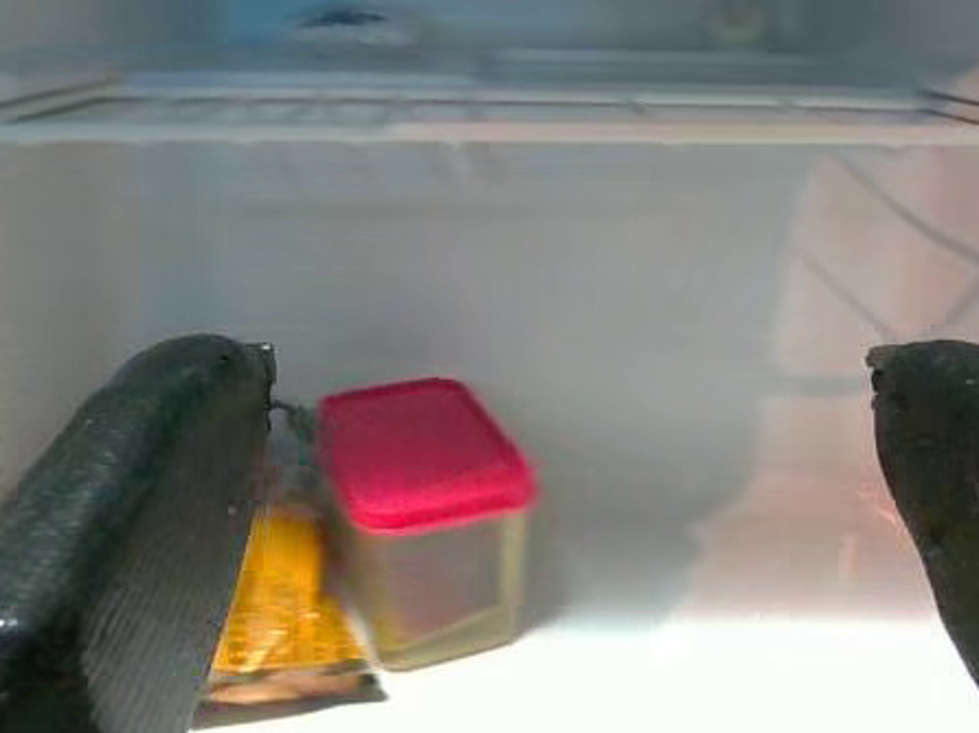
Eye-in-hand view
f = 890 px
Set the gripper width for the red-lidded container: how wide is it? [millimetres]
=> Around 67 mm, I'd say.
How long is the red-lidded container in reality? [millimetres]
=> close to 107 mm
